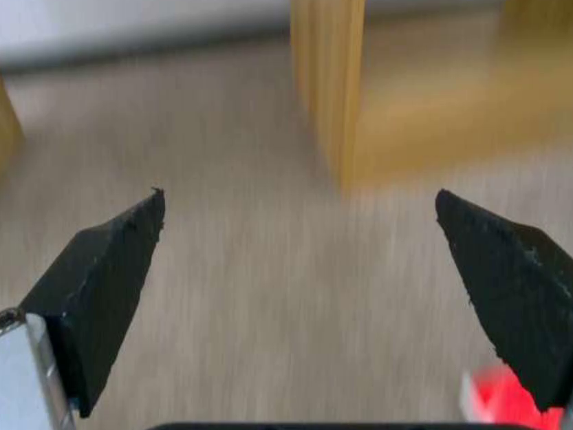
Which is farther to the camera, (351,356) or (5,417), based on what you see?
(351,356)

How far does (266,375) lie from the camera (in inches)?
11.46

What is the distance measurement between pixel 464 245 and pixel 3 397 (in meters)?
0.123

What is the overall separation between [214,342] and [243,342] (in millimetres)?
26

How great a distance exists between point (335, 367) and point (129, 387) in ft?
0.589

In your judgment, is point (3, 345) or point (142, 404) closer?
point (3, 345)

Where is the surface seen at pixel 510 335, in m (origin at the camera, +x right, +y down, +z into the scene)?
(0.061, 0.025, 0.093)

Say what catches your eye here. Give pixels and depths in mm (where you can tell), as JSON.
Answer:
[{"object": "light wooden upright panel", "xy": [325, 61], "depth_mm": 411}, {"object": "beige short-pile carpet", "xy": [274, 314], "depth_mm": 322}, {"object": "dark baseboard", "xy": [150, 40]}]

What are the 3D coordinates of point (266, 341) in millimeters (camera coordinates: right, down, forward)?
(-19, 87, 307)

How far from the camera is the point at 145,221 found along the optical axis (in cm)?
11.0

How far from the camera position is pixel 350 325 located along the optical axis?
0.314m

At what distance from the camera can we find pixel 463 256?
112mm

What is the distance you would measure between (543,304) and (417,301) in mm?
255

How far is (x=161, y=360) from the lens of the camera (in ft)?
0.981

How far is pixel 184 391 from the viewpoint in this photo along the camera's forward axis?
0.933ft

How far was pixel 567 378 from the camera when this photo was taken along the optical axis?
3.09 inches

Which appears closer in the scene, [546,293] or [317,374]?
[546,293]

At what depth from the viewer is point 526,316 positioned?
3.45 inches
